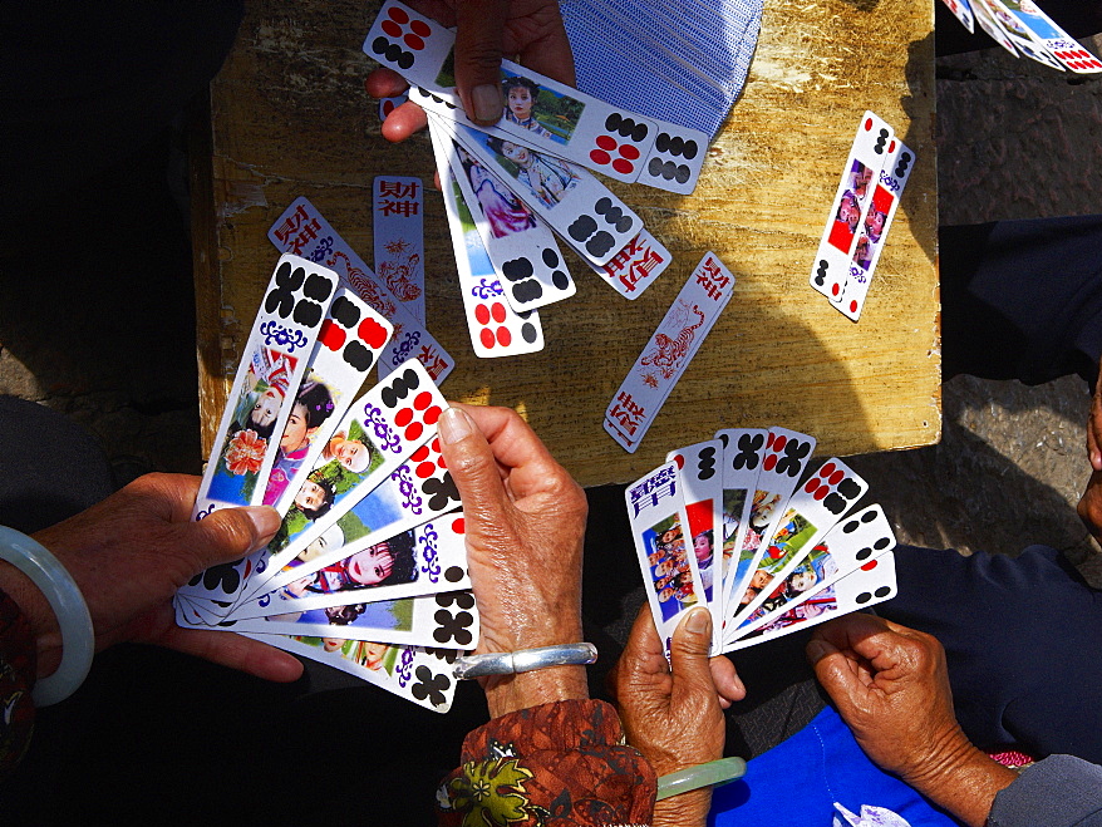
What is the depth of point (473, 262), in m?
0.571
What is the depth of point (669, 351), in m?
0.605
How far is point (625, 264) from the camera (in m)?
0.599
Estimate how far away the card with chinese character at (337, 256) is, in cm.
55.9
